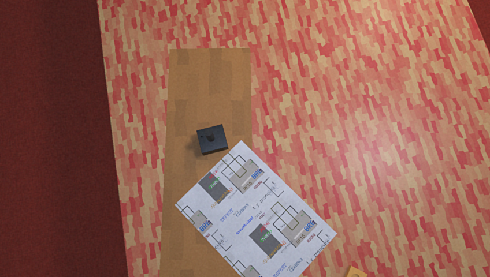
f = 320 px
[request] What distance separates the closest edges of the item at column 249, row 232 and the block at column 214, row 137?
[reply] 0.5 centimeters
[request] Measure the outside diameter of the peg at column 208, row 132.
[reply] 1.7 centimeters
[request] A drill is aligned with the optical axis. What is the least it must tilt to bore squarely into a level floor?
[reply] 13°
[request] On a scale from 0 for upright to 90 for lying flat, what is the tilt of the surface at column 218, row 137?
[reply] 90°
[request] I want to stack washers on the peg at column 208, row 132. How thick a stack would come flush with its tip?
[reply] 5.3 centimeters
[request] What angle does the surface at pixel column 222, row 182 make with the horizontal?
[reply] 0°
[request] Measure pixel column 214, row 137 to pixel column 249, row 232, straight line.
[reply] 22.5 centimeters
